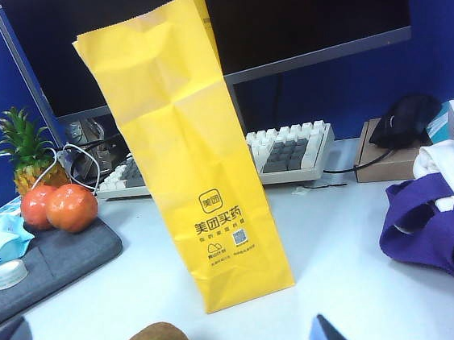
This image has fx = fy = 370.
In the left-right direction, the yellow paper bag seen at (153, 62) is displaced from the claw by 3.6 cm left.
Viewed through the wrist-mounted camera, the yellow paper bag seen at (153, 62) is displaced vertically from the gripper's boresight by 1.0 cm up.
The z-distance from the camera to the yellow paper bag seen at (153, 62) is 28.4 cm.
